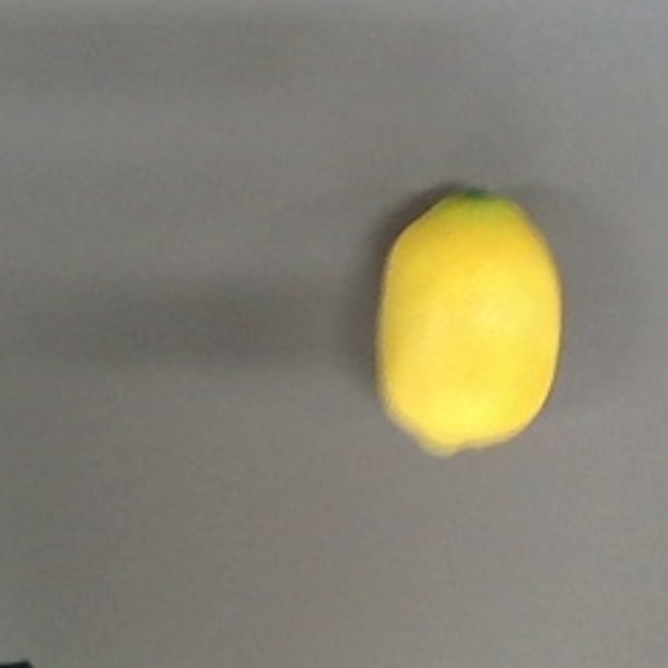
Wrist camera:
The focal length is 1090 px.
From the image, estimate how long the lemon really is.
~8.5 centimeters.
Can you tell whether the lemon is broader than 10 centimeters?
No.
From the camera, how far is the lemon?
~34.5 centimeters.
